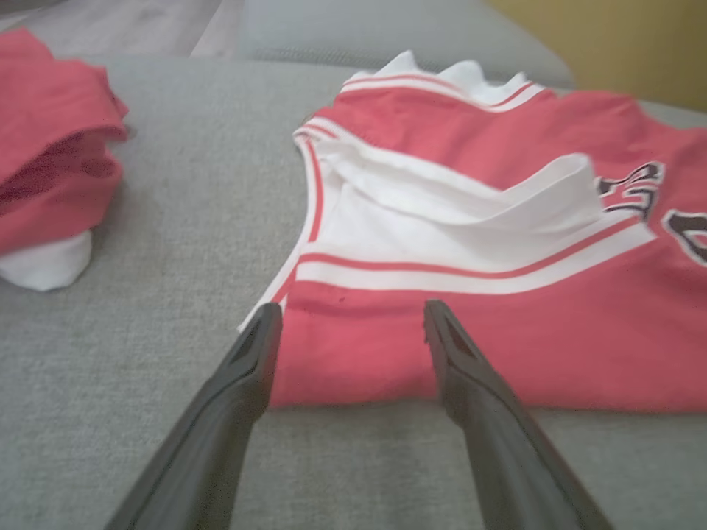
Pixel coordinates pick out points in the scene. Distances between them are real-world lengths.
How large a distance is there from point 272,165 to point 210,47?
1479mm

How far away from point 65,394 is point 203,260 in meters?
0.066

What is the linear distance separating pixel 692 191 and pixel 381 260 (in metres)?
0.210

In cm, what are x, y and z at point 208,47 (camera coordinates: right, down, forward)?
(-54.3, -81.8, 136.0)

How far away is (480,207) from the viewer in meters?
0.164

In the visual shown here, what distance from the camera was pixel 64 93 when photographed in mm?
123

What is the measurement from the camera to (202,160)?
0.194 meters

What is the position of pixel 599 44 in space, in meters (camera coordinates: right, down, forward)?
(0.406, -0.365, 0.594)

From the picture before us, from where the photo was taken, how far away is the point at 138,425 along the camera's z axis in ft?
0.353

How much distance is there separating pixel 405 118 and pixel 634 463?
0.207 metres

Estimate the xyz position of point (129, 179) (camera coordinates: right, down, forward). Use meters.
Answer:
(-0.111, -0.043, 0.177)

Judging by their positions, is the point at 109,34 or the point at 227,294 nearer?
the point at 227,294

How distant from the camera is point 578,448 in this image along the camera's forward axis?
0.397 ft

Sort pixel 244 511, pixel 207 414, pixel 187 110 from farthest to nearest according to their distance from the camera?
pixel 187 110
pixel 244 511
pixel 207 414

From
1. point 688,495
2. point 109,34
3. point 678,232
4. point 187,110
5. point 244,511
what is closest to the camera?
point 244,511

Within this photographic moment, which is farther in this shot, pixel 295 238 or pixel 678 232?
pixel 678 232

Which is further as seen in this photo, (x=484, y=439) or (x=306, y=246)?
(x=306, y=246)

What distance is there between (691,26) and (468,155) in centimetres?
55.6

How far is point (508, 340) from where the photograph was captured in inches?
5.19

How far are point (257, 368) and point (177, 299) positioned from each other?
0.073 m

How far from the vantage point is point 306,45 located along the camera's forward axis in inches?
19.23

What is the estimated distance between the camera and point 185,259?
148 millimetres

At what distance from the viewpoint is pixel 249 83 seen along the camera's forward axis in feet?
0.904
